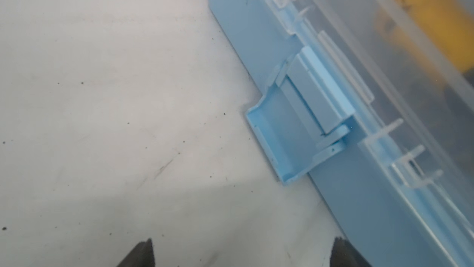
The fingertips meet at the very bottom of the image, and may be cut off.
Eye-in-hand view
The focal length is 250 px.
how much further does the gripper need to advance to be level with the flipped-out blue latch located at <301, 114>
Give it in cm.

4.6cm.

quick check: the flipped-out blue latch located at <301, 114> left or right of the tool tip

Right.

